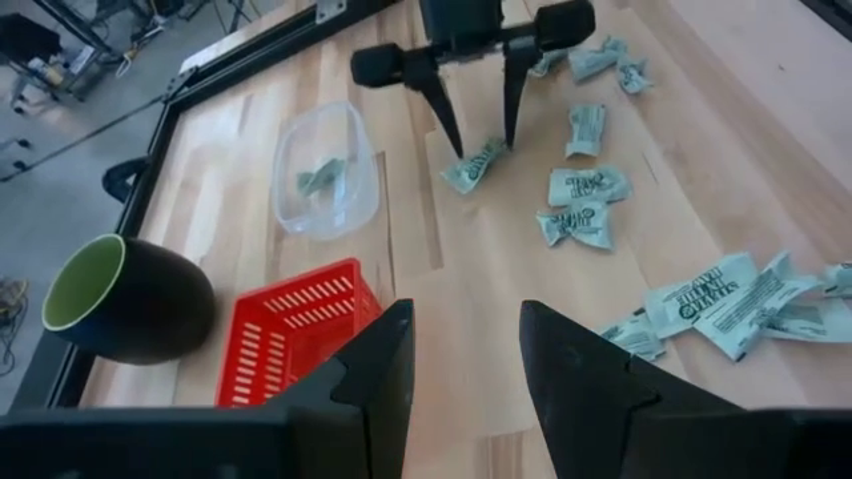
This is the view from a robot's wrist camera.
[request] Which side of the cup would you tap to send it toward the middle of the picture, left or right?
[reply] left
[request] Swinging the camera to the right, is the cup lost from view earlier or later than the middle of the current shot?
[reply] earlier
